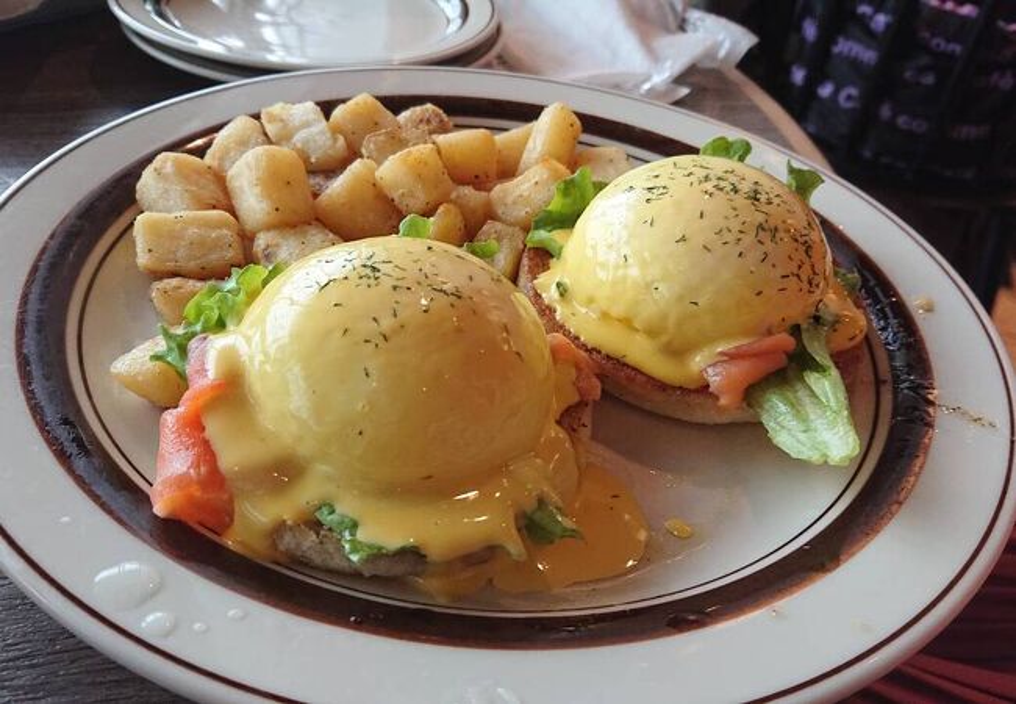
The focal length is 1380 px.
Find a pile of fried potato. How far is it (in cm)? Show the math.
Location: (336, 197)
Endpoints: (139, 244), (622, 150)
Size in pixels = sqrt((622 - 139)^2 + (244 - 150)^2) = 492 px
Physical size ≈ 15.4 cm
Distance = focal length * physical size / size in pixels = 1380 * 15.4 / 492 = 43.2 cm
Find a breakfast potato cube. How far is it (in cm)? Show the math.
Location: (188, 244)
Endpoints: (135, 241), (243, 246)
Size in pixels = sqrt((243 - 135)^2 + (246 - 241)^2) = 108 px
Physical size ≈ 3.2 cm
Distance = focal length * physical size / size in pixels = 1380 * 3.2 / 108 = 40.9 cm
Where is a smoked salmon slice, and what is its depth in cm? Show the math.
Location: (191, 456)
Endpoints: (191, 523), (194, 338)
Size in pixels = sqrt((194 - 191)^2 + (523 - 338)^2) = 185 px
Physical size ≈ 4.5 cm
Distance = focal length * physical size / size in pixels = 1380 * 4.5 / 185 = 33.6 cm
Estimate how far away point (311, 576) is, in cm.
34.0
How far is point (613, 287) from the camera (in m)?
0.414
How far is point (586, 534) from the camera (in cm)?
36.7
